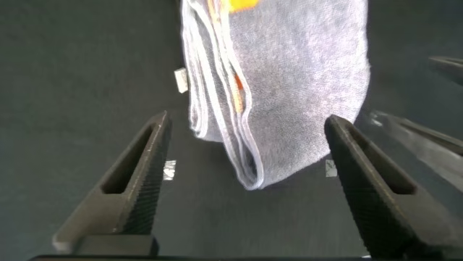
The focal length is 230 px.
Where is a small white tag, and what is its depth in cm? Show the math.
Pixel: (181, 72)
Opposite edges: (179, 69), (185, 91)
Apparent size = √((185 − 179)² + (91 − 69)²) = 23 px
Actual size ≈ 2.6 cm
Distance = focal length × actual size ÷ apparent size = 230 × 2.6 ÷ 23 = 26.0 cm
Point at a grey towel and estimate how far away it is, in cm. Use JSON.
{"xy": [269, 42], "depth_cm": 22.4}
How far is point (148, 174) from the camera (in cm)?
9.3
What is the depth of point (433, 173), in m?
0.382
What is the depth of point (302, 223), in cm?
35.4
